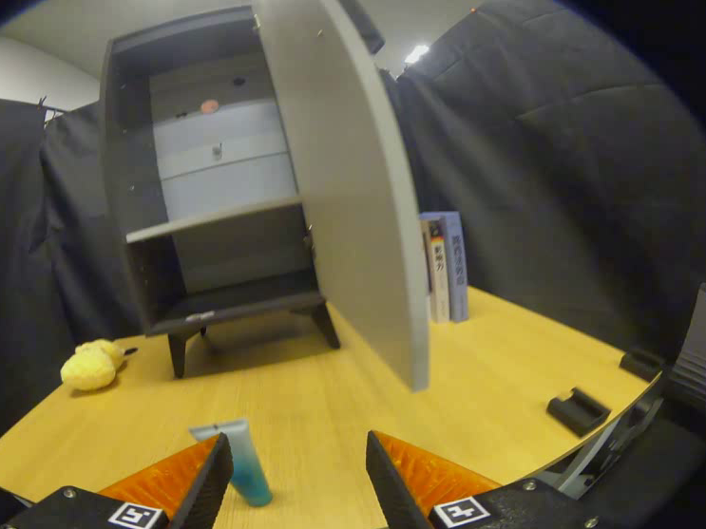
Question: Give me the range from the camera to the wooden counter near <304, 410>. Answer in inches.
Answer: about 15.6 inches

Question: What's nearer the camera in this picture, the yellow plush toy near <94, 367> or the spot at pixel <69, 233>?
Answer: the yellow plush toy near <94, 367>

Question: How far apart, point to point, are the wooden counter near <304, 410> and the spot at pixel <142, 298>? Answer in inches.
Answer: about 14.4 inches

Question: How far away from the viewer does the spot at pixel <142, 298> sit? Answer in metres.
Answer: about 0.454 metres

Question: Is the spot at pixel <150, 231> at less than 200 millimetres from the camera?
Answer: no

